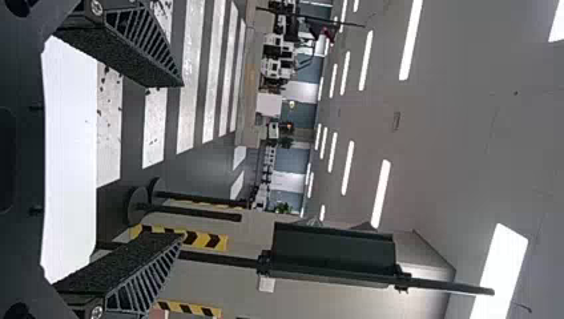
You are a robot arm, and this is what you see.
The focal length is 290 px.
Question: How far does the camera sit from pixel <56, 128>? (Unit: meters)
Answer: About 0.522 m.

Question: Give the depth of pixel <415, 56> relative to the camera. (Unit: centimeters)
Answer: It's 374.1 cm away.

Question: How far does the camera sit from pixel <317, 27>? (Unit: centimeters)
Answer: It's roughly 625.2 cm from the lens.

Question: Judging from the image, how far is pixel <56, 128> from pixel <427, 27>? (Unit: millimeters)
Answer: Around 3989 mm.

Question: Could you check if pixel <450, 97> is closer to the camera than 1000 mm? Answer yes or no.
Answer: no

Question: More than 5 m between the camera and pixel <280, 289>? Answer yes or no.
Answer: no

